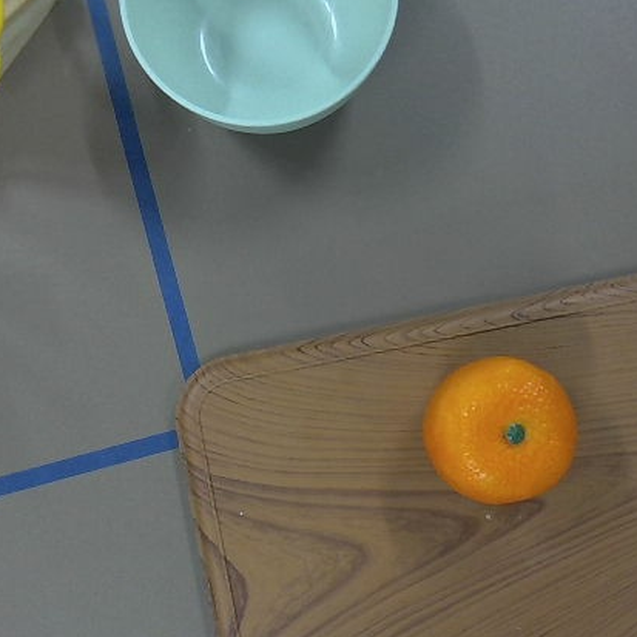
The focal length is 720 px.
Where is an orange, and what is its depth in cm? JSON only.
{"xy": [498, 426], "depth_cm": 32.8}
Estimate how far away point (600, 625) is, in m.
0.36
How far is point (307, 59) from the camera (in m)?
0.40
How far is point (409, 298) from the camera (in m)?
0.39
